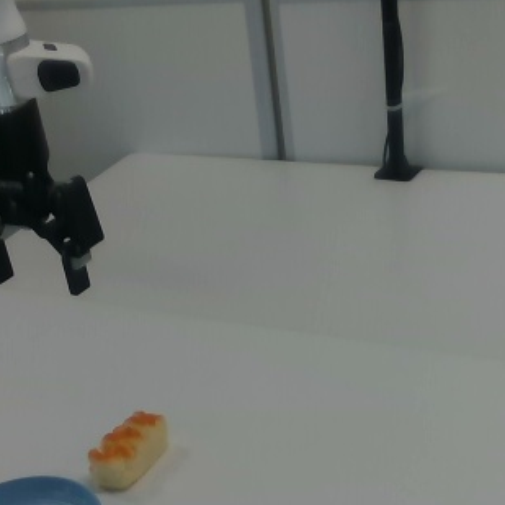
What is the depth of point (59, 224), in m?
0.85
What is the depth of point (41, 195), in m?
0.83
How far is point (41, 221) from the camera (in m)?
0.84
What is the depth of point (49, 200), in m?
0.85
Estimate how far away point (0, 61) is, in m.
0.77
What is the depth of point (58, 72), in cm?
78.8
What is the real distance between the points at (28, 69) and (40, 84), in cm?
1.4
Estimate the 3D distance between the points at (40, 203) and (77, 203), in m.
0.03
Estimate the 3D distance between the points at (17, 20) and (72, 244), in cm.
18.1
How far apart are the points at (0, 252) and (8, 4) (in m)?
0.23
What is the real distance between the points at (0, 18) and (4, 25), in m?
0.005
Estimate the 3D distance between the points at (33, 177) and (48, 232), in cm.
4.7
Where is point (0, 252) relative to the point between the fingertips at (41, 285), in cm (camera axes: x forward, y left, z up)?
0.9, 3.9, 3.1
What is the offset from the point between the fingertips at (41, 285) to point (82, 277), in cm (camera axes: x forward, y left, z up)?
-3.9, -4.4, 0.3
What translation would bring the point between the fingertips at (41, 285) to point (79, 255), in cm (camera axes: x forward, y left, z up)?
-4.8, -4.2, 2.1
